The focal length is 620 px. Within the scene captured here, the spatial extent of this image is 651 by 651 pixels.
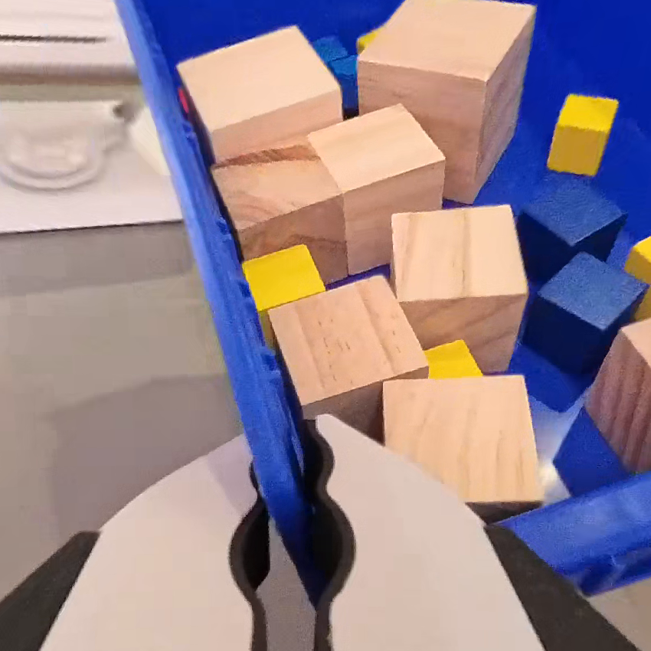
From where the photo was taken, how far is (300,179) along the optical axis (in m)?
0.235

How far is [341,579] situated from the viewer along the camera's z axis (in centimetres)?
8.0

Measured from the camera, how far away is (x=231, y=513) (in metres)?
0.093

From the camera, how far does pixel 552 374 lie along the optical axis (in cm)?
22.0

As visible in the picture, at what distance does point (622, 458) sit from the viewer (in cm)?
19.3

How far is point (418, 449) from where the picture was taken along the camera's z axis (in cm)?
16.0

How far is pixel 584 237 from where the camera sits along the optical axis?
230 millimetres

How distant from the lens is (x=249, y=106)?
244 millimetres

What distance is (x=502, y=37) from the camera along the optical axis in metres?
0.257
